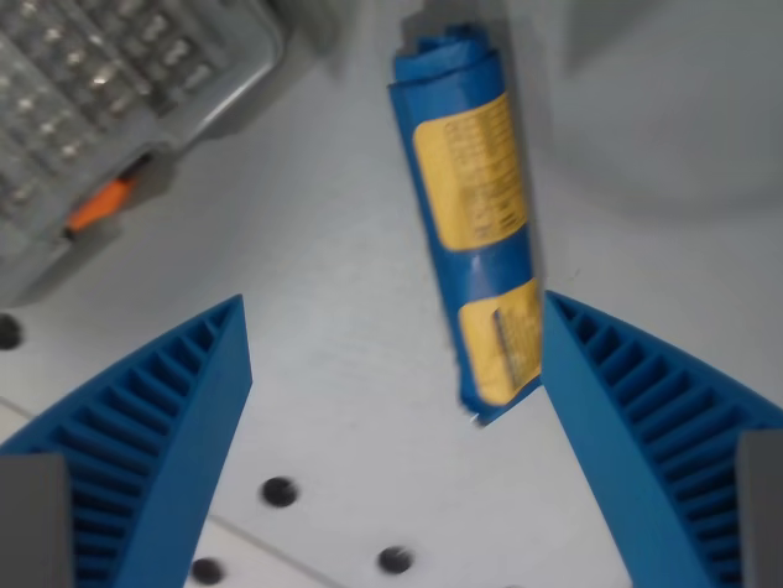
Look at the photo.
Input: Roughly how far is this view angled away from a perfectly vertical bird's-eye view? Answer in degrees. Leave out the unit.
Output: 24
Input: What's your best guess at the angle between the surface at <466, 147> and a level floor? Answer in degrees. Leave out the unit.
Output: 8
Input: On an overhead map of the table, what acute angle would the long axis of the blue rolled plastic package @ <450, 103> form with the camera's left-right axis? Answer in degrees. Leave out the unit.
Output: 76
